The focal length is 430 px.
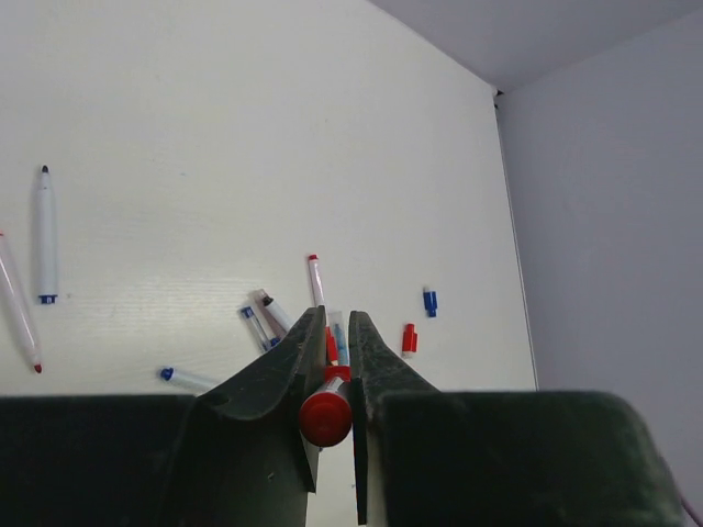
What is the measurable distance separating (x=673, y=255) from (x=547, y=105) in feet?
1.13

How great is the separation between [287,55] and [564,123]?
57.0cm

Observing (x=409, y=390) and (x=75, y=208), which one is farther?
(x=75, y=208)

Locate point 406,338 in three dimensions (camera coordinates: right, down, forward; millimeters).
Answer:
(61, 81, 505)

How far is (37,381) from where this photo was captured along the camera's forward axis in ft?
0.83

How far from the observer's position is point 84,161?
11.44 inches

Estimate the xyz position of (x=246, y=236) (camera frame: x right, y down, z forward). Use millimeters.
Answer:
(-94, -29, 375)

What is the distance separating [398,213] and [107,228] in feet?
1.09

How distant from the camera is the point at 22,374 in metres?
0.25

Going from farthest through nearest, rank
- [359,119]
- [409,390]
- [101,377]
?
1. [359,119]
2. [101,377]
3. [409,390]

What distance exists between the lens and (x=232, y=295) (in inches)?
14.05

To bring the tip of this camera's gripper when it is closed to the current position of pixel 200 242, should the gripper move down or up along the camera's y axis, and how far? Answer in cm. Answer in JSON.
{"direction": "up", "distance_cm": 3.8}

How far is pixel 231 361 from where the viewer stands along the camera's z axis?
0.35 meters

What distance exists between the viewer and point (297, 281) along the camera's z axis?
40.8 cm

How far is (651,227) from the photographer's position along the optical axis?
2.271 feet

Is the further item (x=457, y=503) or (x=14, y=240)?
(x=14, y=240)

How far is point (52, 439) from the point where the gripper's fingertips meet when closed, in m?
0.12

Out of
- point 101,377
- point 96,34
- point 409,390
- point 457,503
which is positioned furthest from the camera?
point 96,34

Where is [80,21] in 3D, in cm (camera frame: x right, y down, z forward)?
(-19.5, -17.7, 30.2)

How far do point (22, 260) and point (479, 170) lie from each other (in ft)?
2.09

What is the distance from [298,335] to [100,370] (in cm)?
23.0

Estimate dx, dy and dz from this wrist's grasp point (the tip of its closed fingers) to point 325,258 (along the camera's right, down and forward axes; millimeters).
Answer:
(-24, -27, 289)

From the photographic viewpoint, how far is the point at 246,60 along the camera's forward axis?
403 millimetres

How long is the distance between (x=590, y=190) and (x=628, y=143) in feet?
0.31

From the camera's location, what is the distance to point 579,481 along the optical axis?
3.0cm

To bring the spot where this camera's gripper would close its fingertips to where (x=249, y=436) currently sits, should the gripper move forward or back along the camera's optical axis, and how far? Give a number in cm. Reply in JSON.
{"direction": "back", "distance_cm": 10.3}
